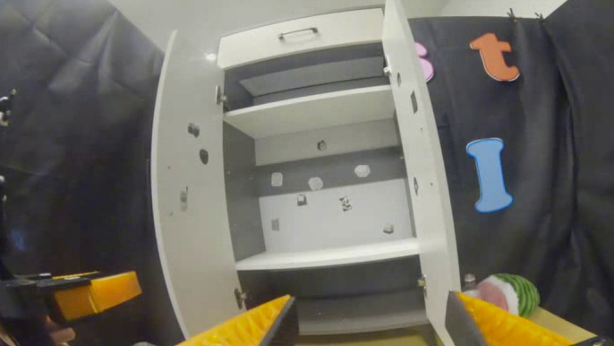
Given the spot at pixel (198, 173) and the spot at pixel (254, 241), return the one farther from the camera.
spot at pixel (254, 241)

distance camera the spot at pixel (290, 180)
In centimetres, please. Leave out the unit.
101.2

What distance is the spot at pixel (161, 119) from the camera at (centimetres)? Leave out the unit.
48.9

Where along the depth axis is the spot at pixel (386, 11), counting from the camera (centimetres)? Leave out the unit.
54.0

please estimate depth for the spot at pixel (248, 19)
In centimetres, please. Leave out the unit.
234.7

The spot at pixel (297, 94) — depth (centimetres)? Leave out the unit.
97.2

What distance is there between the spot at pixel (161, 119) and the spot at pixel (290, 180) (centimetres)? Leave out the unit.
58.5

